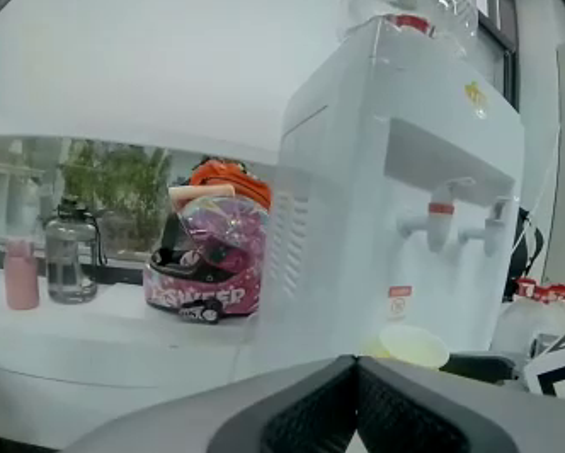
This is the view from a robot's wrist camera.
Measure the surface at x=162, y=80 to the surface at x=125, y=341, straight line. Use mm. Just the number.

682

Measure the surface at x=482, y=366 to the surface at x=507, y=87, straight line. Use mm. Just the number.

1632

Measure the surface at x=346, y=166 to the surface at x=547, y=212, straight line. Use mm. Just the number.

1370

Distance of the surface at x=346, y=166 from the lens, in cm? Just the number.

21.0

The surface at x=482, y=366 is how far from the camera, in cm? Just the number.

17.5

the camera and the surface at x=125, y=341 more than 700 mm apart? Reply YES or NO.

NO.

